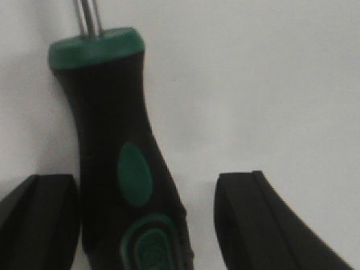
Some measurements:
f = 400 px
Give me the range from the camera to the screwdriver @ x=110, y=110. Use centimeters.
10.9 cm
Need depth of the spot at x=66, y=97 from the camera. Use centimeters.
12.4 cm
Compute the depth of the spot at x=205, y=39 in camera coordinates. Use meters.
0.133 m
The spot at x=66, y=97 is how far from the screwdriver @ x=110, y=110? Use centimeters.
2.3 cm
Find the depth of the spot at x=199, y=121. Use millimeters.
143 mm
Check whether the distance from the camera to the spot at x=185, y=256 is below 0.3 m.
yes
